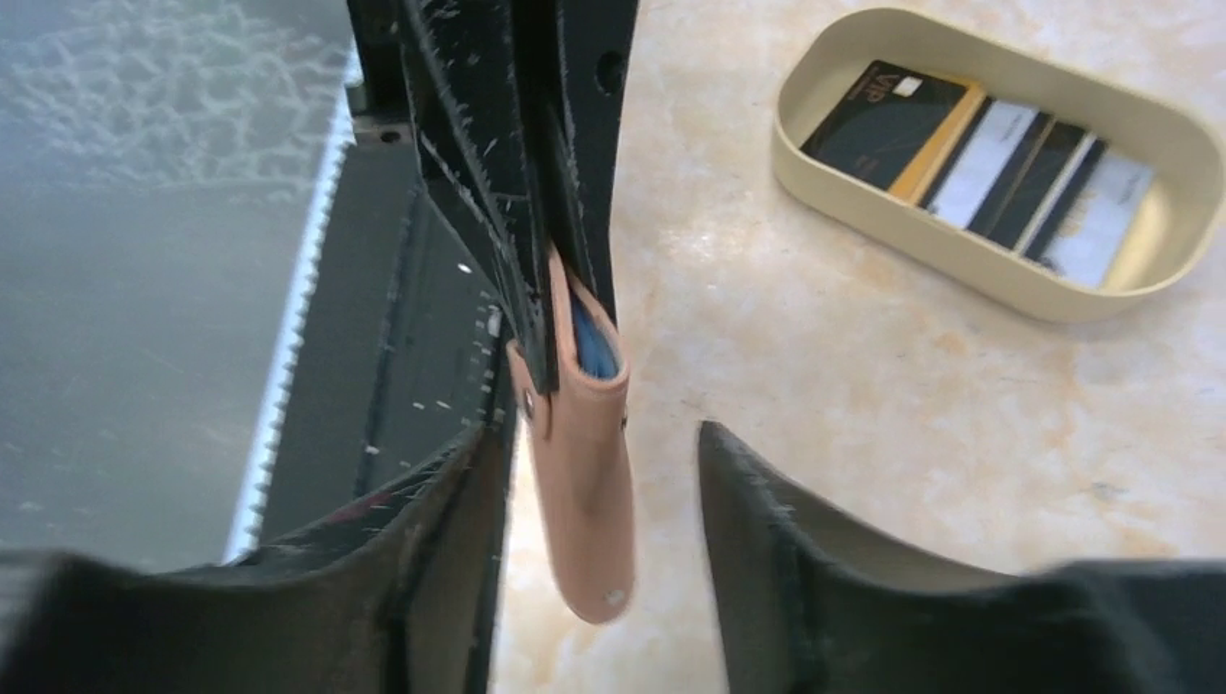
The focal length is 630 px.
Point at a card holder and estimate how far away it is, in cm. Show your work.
Position in the image: (1155, 136)
Opposite edges: (952, 277), (1036, 58)
Span in the image = √((1036 − 952)² + (277 − 58)²) = 235 px
Actual span ≈ 10.9 cm
Distance = focal length × actual span / span in the image = 630 × 10.9 / 235 = 29.2 cm
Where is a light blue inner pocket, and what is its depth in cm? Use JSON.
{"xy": [597, 357], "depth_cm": 13.7}
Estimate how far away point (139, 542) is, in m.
0.33
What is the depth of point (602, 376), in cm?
13.2
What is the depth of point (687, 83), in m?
0.37
